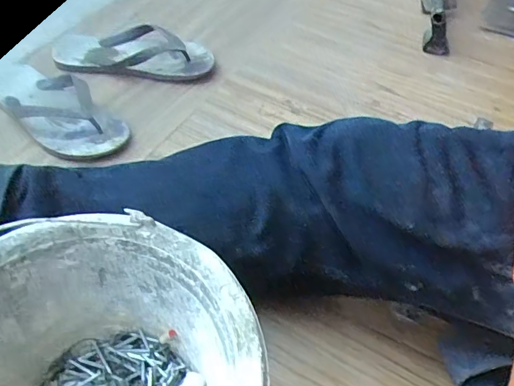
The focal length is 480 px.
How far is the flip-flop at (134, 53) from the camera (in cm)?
75.1
